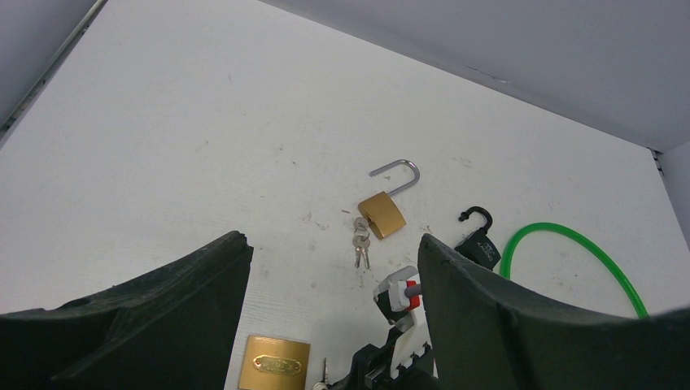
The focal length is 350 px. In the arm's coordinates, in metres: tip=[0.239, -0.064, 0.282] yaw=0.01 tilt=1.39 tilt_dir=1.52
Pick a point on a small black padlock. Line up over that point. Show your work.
Small black padlock: pixel (475, 248)
Spot straight below the gripper: (257, 327)
Offset right in the picture ≈ 0.278 m
Offset up in the picture ≈ 0.117 m
Picture right, in the arm's axes = (cos(yaw), sin(yaw)) = (cos(0.01), sin(0.01)) = (1.000, 0.010)
Picture up, in the arm's axes = (-sin(yaw), cos(yaw)) = (-0.010, 1.000)
Move = offset right × picture right + offset up × picture up = 0.278 × (1.000, 0.010) + 0.117 × (-0.010, 1.000) = (0.277, 0.120) m
New position = tip + move = (0.239, -0.064) + (0.277, 0.120) = (0.516, 0.056) m
Length of the move = √(0.277² + 0.120²) = 0.302 m
Lined up to begin with (within 0.02 m)? 0.302 ≥ 0.02, so no
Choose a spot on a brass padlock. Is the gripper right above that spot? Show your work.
Brass padlock: pixel (379, 210)
Spot straight below the gripper: (257, 327)
Offset right in the picture ≈ 0.141 m
Offset up in the picture ≈ 0.158 m
Picture right, in the arm's axes = (cos(yaw), sin(yaw)) = (cos(0.01), sin(0.01)) = (1.000, 0.010)
Picture up, in the arm's axes = (-sin(yaw), cos(yaw)) = (-0.010, 1.000)
Move = offset right × picture right + offset up × picture up = 0.141 × (1.000, 0.010) + 0.158 × (-0.010, 1.000) = (0.139, 0.159) m
New position = tip + move = (0.239, -0.064) + (0.139, 0.159) = (0.378, 0.095) m
Length of the move = √(0.139² + 0.159²) = 0.211 m
Lined up (within 0.02 m)? 0.211 ≥ 0.02, so no
